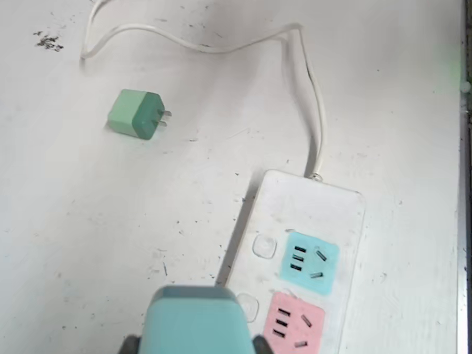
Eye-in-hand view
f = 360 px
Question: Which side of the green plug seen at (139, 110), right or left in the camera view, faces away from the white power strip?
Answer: left

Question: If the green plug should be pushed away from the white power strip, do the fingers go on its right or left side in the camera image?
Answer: right

